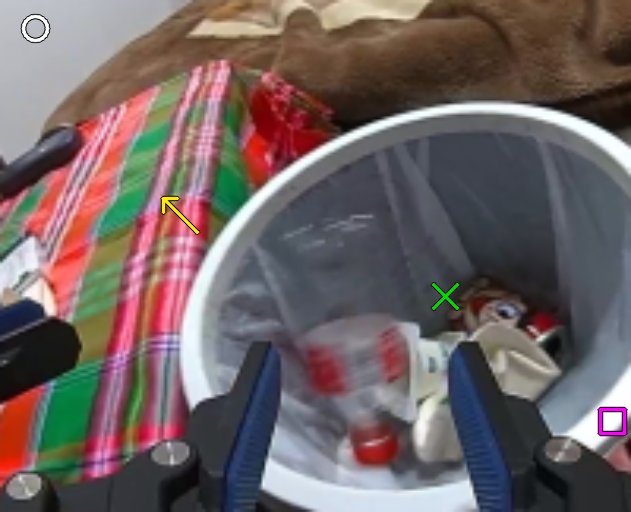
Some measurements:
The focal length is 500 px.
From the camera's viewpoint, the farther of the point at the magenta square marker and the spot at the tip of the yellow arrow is the spot at the tip of the yellow arrow.
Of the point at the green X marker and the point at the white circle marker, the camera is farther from the point at the white circle marker.
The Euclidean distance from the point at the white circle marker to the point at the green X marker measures 1530 mm.
